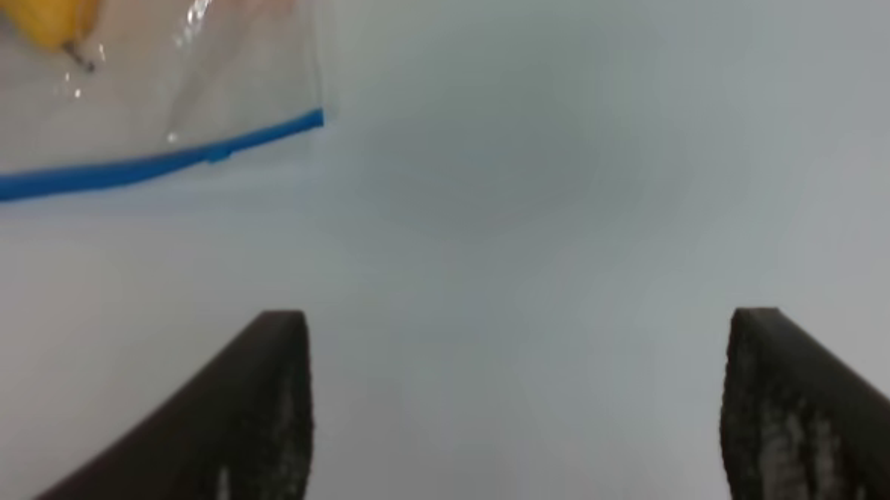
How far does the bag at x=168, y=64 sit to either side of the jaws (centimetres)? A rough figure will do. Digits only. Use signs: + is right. -17
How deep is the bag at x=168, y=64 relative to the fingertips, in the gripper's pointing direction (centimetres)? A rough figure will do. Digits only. 36
